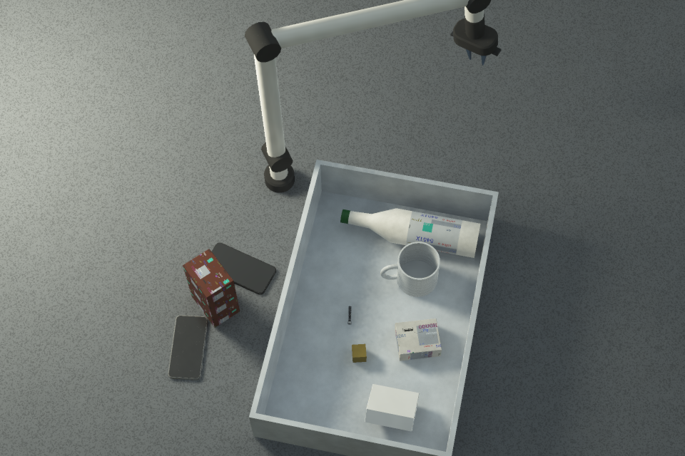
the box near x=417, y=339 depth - 8 ft
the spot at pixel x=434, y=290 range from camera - 9 ft
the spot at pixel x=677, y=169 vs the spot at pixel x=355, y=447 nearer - the spot at pixel x=355, y=447
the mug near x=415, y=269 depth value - 9 ft
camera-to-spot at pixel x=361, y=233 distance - 9 ft
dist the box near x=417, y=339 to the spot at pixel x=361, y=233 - 1 ft
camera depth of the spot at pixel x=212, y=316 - 8 ft
